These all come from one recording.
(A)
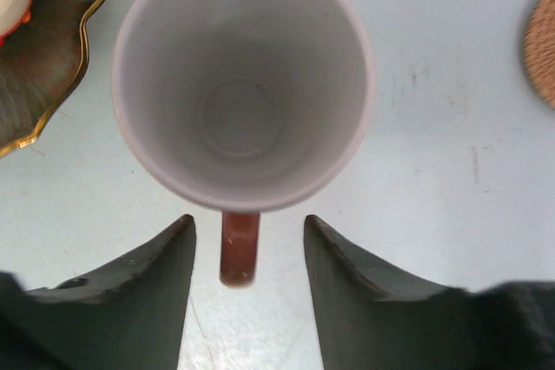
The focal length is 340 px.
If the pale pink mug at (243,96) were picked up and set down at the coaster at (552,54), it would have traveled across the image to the right.
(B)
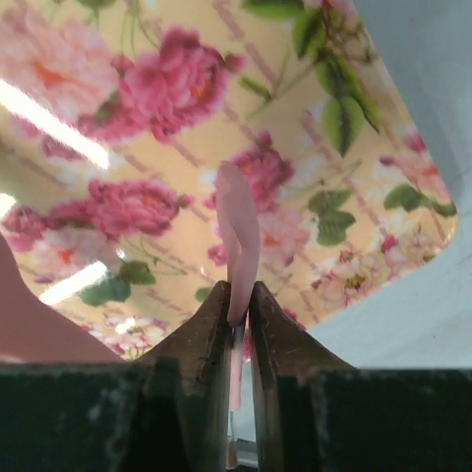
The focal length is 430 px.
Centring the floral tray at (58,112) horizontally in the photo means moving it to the right.
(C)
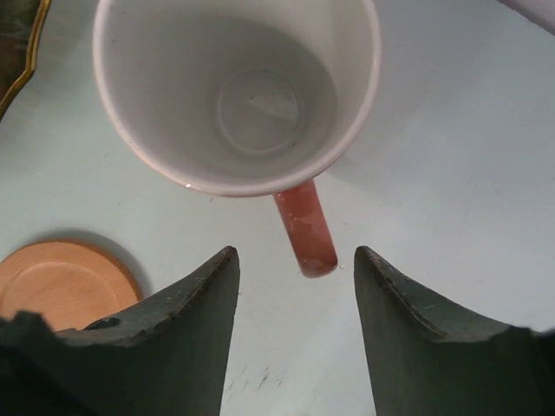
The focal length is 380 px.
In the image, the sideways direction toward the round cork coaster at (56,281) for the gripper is left.
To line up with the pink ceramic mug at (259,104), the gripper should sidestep left.
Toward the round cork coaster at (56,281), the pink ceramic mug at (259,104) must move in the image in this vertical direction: down.
